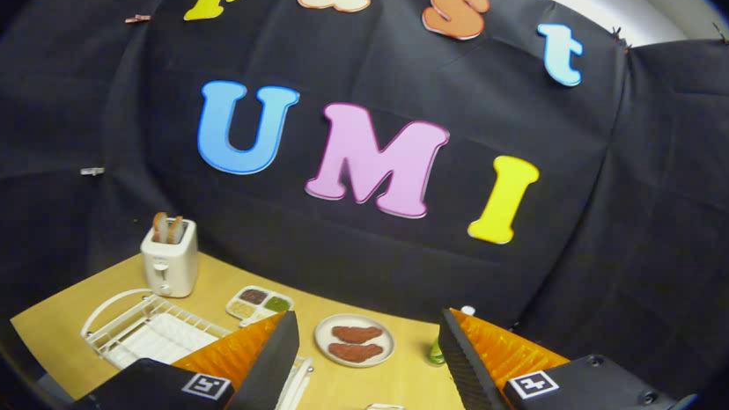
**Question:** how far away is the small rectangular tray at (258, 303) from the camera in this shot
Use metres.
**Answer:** Around 0.671 metres

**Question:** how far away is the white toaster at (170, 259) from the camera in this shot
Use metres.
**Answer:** Around 0.544 metres

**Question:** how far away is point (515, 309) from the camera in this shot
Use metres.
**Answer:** Around 0.858 metres

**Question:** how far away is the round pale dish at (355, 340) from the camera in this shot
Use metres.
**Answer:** Around 0.616 metres

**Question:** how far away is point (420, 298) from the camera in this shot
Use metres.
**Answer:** Around 0.850 metres

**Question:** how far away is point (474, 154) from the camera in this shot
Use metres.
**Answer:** Around 0.734 metres

